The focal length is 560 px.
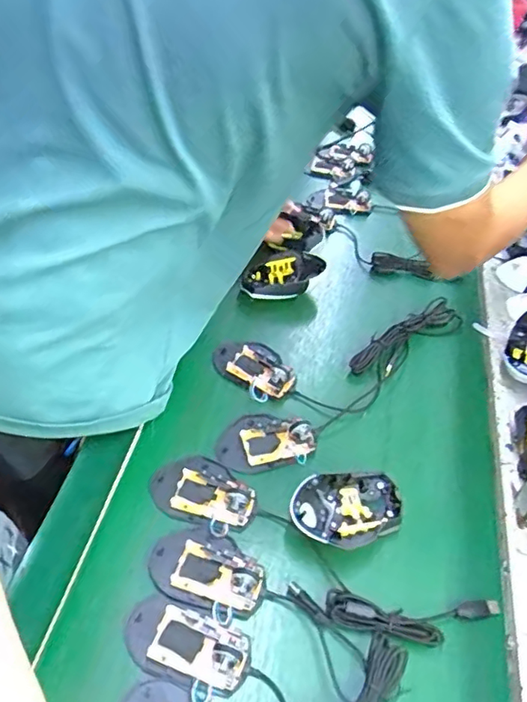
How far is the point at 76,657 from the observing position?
47.4 centimetres

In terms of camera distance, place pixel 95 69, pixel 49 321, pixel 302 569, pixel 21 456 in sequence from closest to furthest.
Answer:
pixel 95 69 → pixel 49 321 → pixel 302 569 → pixel 21 456

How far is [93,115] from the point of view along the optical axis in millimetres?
384

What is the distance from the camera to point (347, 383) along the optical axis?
0.690 m

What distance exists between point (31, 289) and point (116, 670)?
325mm

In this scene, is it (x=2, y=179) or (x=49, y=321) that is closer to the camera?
(x=2, y=179)

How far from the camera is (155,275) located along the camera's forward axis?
0.496m

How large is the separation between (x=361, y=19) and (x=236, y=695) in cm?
51.8

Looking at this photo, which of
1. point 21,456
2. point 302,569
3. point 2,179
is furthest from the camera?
point 21,456

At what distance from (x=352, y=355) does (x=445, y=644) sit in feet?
1.118

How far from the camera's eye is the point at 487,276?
86.2cm

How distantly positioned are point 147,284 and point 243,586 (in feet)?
0.932

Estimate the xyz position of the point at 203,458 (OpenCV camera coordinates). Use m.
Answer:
(-0.066, 0.118, 0.609)

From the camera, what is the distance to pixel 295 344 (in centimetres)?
74.2

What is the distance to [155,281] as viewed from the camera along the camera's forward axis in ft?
1.654

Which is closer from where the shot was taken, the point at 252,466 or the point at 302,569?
the point at 302,569

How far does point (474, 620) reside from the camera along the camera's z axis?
20.02 inches

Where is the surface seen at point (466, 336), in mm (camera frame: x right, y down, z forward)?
(283, -20, 774)

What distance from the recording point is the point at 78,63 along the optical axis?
0.366 metres

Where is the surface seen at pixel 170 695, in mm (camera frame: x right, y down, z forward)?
(-76, 281, 453)

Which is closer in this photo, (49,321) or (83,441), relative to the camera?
(49,321)

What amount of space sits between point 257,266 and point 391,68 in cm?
43.7

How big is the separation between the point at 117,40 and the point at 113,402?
0.341 m
